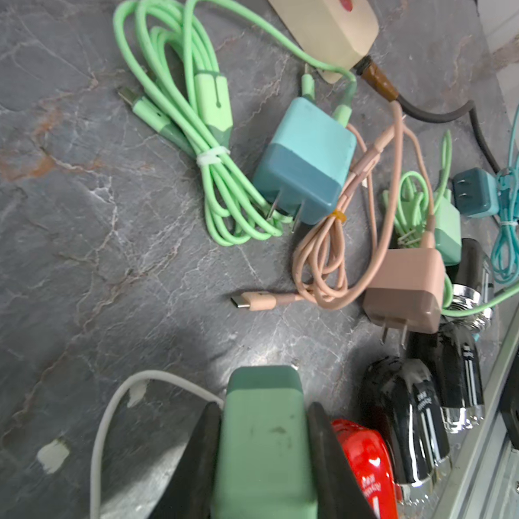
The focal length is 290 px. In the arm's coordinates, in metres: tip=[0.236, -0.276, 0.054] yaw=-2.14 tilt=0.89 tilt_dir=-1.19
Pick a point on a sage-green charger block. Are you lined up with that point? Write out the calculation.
Sage-green charger block: pixel (262, 463)
Going straight down, the gripper lands at: (267, 420)
Offset right in the image ~ -0.014 m
Offset up in the image ~ -0.003 m
Image right, in the arm's axes = (cos(yaw), sin(yaw)) = (cos(-2.14), sin(-2.14)) = (-0.539, -0.842)
Image up, in the arm's axes = (-sin(yaw), cos(yaw)) = (0.842, -0.539)
Move = offset right * image right + offset up * image up = -0.014 * (-0.539, -0.842) + (-0.003) * (0.842, -0.539) = (0.005, 0.013) m
Goal = tip + move = (0.236, -0.276) + (0.005, 0.013) = (0.241, -0.263) m
Distance to move = sqrt(0.005**2 + 0.013**2) = 0.014 m
Lined up (within 0.02 m)? 0.014 < 0.02, so yes
